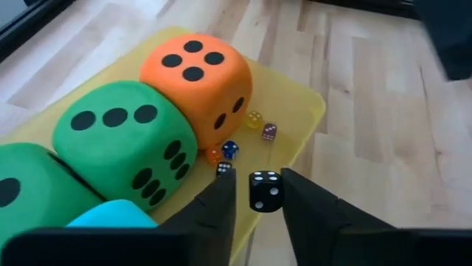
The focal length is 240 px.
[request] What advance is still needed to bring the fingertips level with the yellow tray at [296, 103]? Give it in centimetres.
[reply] Roughly 13.1 cm ahead of the tips.
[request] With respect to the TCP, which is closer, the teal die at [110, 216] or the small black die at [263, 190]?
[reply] Pretty sure it's the small black die.
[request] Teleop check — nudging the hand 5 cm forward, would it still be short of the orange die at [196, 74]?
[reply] yes
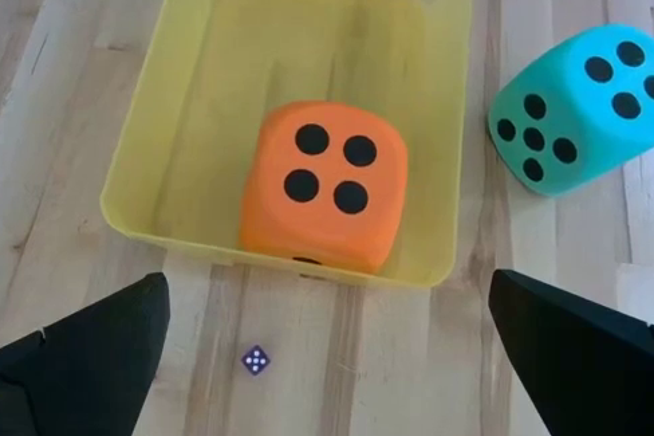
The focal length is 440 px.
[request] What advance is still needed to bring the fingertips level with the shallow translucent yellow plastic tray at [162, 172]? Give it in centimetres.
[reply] Roughly 19.2 cm ahead of the tips.
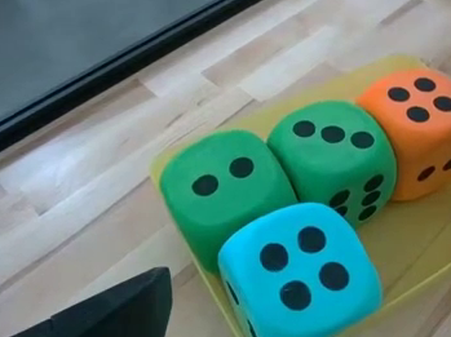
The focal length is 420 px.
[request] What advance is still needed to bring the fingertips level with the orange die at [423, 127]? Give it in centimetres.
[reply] Roughly 21.2 cm ahead of the tips.
